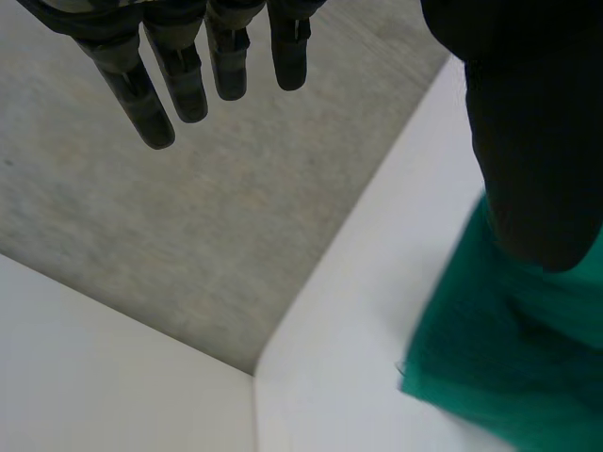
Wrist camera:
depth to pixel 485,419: 20.8 cm
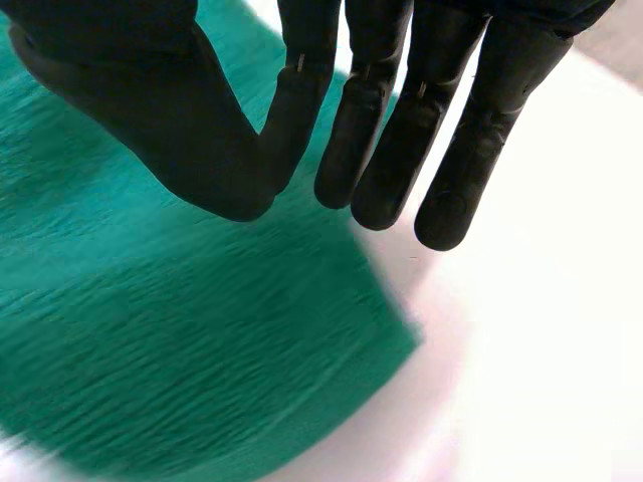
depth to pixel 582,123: 40.4 cm
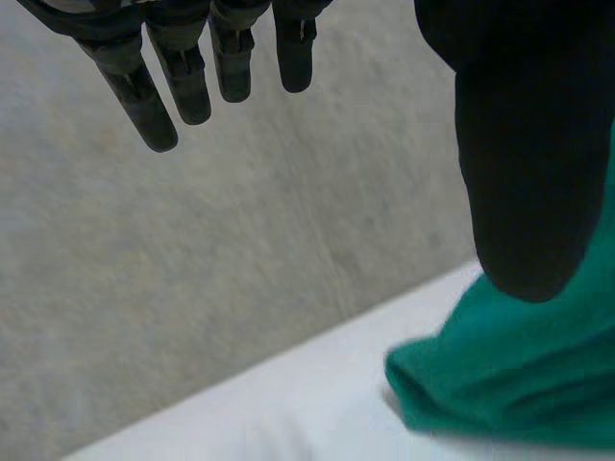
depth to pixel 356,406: 44.7 cm
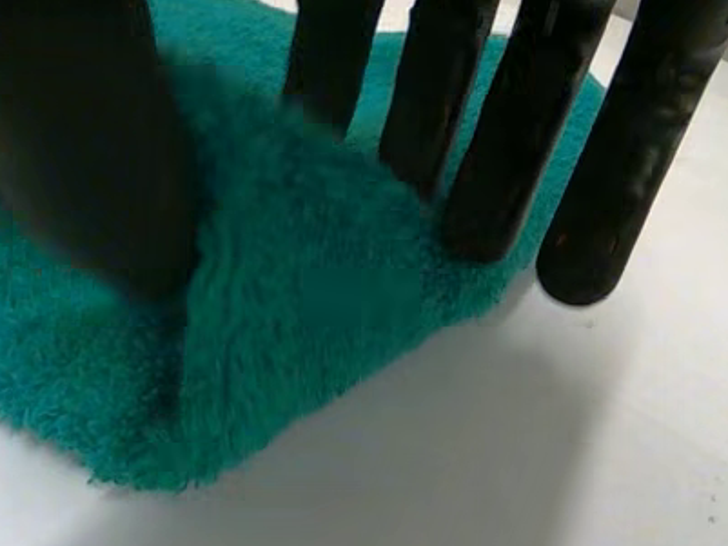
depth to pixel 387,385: 27.1 cm
